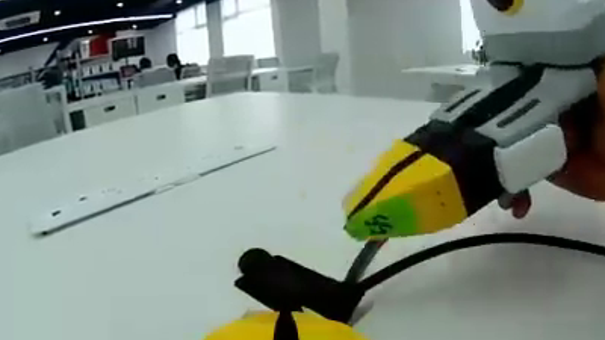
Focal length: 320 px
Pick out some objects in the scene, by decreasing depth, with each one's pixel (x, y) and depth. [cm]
1. white cabinet: [276, 80]; 297.1 cm
2. office chair: [226, 74]; 244.8 cm
3. white cabinet: [148, 98]; 210.9 cm
4. white cabinet: [97, 111]; 185.1 cm

